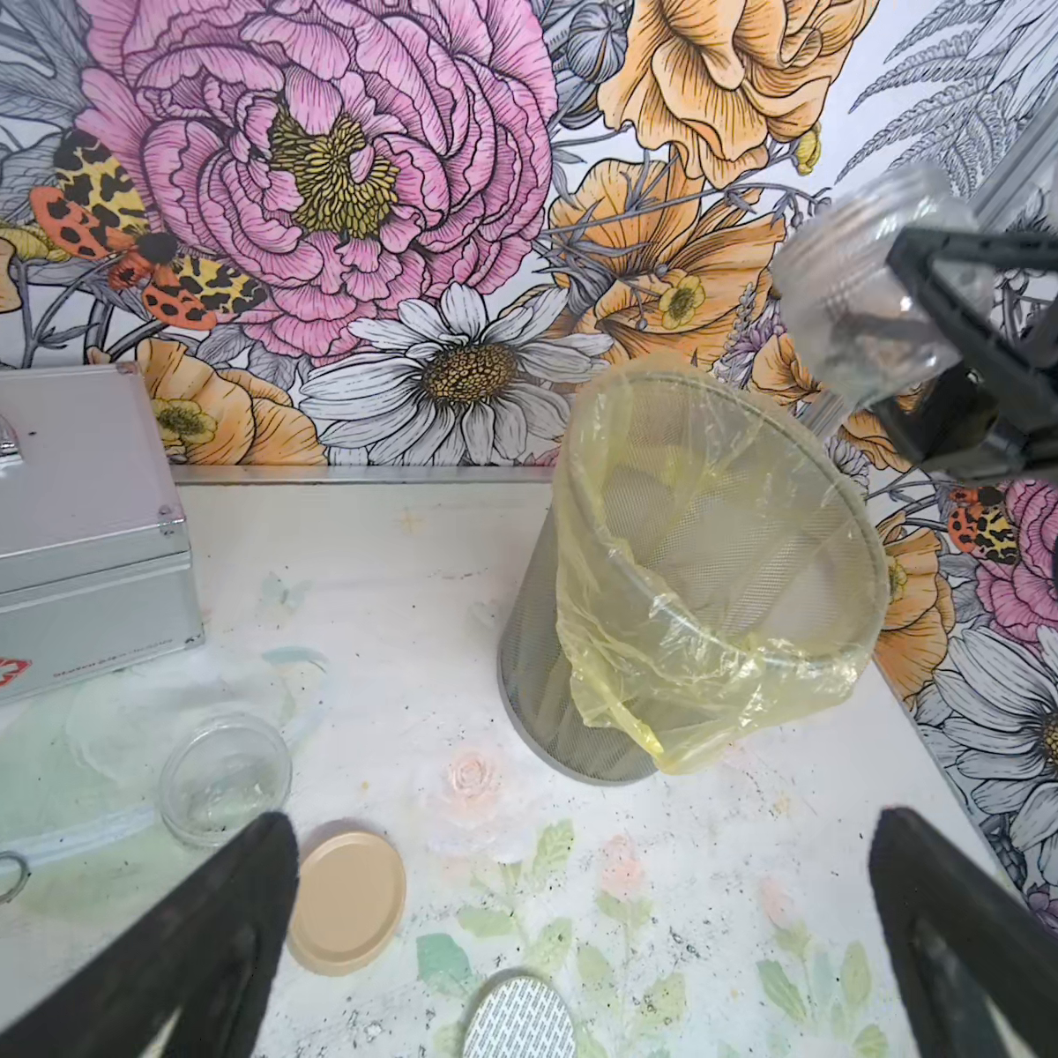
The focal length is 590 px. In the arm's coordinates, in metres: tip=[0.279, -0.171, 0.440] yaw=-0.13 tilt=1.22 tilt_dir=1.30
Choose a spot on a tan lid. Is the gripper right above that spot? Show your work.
Tan lid: at (349, 905)
Spot straight below the gripper: (362, 1023)
Error right in the picture: about -0.025 m
Error up in the picture: about 0.060 m
Picture right, in the arm's axes = (cos(yaw), sin(yaw)) = (cos(-0.13), sin(-0.13)) = (0.992, -0.130)
Picture up, in the arm's axes = (-sin(yaw), cos(yaw)) = (0.130, 0.992)
Move = error right * picture right + error up * picture up = -0.025 * (0.992, -0.130) + 0.060 * (0.130, 0.992) = (-0.017, 0.063) m
Goal = tip + move = (0.279, -0.171) + (-0.017, 0.063) = (0.262, -0.108) m
Length of the move = sqrt((-0.017)^2 + 0.063^2) = 0.065 m
Lined up (within 0.02 m)? 0.065 >= 0.02, so no
